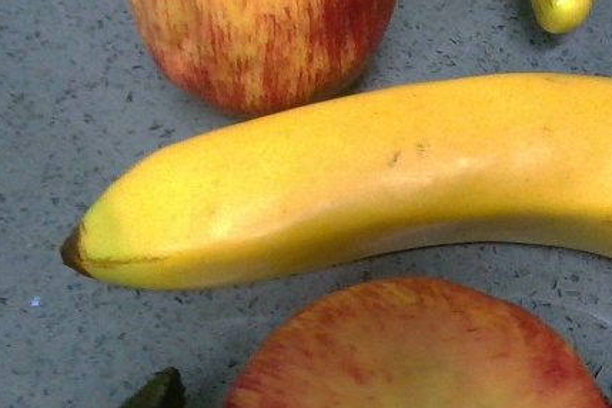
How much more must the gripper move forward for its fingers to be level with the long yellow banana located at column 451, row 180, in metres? 0.031 m
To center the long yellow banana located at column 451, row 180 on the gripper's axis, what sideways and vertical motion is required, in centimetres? 1.5 cm to the right; 2.5 cm up
